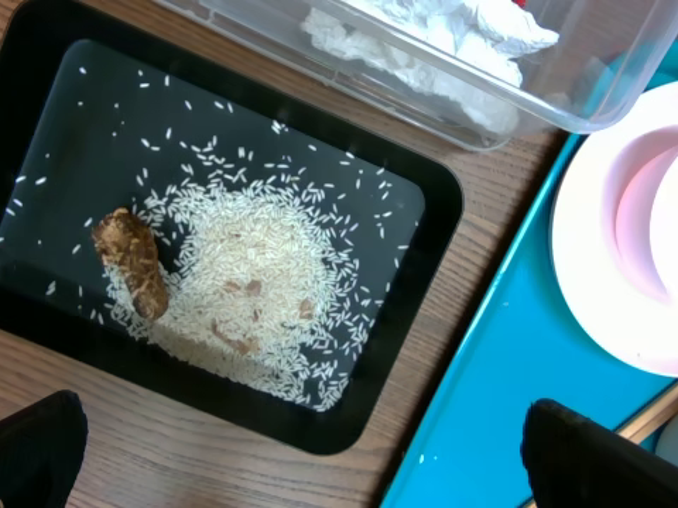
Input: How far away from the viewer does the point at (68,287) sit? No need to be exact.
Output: Roughly 28 centimetres.
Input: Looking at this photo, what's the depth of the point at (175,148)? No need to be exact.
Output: About 28 centimetres.
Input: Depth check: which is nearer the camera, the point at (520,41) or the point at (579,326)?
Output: The nearer one is the point at (520,41).
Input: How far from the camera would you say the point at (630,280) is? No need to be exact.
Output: 31 centimetres, roughly.
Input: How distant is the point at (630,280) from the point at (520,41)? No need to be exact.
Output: Roughly 17 centimetres in a straight line.
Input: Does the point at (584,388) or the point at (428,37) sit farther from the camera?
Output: the point at (584,388)
